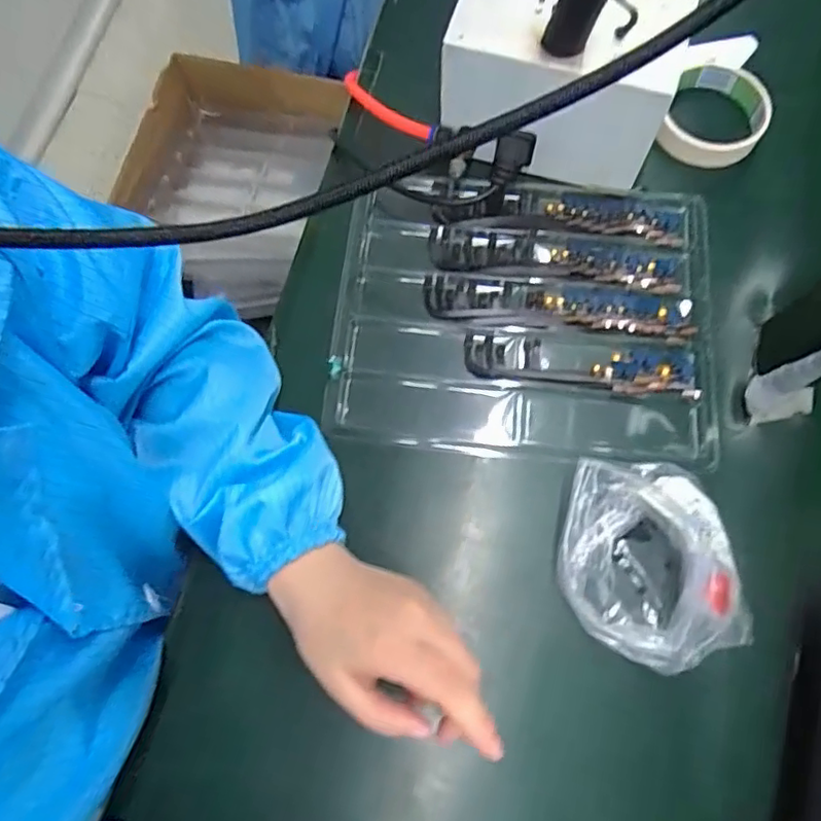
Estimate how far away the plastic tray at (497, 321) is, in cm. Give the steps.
Opposite edges: (333, 321), (711, 321)
Real span ≈ 28.2 cm
Apparent span = 711 - 333 = 378 px
Focal length ≈ 610 px
Distance from the camera = focal length × real span / apparent span = 610 × 28.2 / 378 = 45.5 cm
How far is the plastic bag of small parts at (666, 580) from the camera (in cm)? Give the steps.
Opposite edges: (662, 463), (662, 675)
Real span ≈ 13.3 cm
Apparent span = 675 - 463 = 212 px
Distance from the camera = focal length × real span / apparent span = 610 × 13.3 / 212 = 38.3 cm
